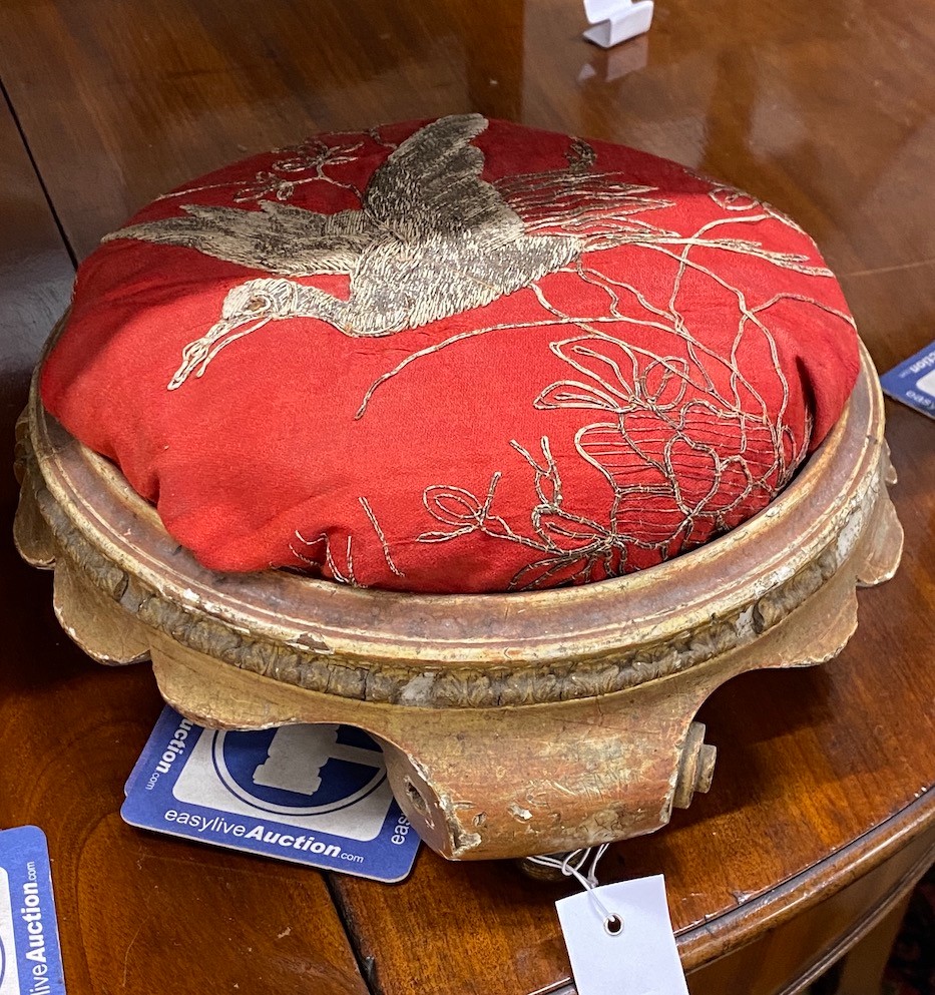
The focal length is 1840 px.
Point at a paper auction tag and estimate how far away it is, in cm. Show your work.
Location: (274, 796)
Edges: (135, 766), (409, 823)
Apparent span = sqrt((409 - 135)^2 + (823 - 766)^2) = 280 px
Physical span: about 9.5 cm
Depth = focal length * physical span / apparent span = 1840 * 9.5 / 280 = 62.4 cm
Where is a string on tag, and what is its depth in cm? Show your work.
Location: (585, 878)
Edges: (565, 854), (622, 931)
Apparent span = sqrt((622 - 565)^2 + (931 - 854)^2) = 96 px
Physical span: about 3.1 cm
Depth = focal length * physical span / apparent span = 1840 * 3.1 / 96 = 59.4 cm
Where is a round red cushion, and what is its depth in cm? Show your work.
Location: (456, 356)
Edges: (47, 362), (853, 356)
Apparent span = sqrt((853 - 47)^2 + (362 - 356)^2) = 806 px
Physical span: about 24.5 cm
Depth = focal length * physical span / apparent span = 1840 * 24.5 / 806 = 55.9 cm
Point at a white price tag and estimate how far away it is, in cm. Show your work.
Location: (622, 940)
Edges: (578, 894), (674, 994)
Apparent span = sqrt((674 - 578)^2 + (994 - 894)^2) = 139 px
Physical span: about 4.4 cm
Depth = focal length * physical span / apparent span = 1840 * 4.4 / 139 = 58.2 cm
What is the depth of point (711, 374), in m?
0.555
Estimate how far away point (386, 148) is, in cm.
66.0
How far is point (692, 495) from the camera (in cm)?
55.0
